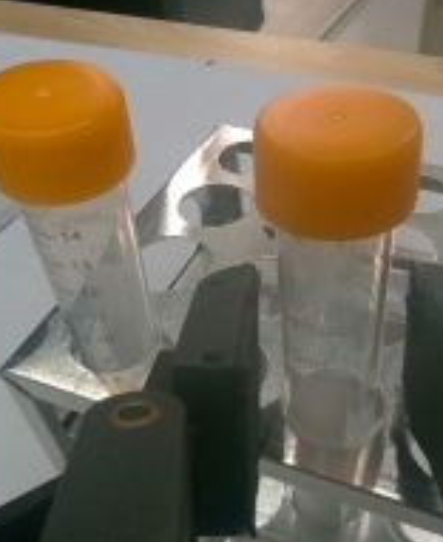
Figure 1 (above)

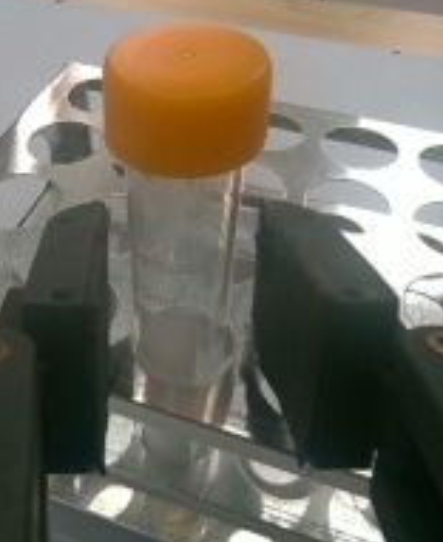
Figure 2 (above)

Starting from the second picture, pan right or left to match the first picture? left
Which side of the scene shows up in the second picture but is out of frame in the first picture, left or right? right
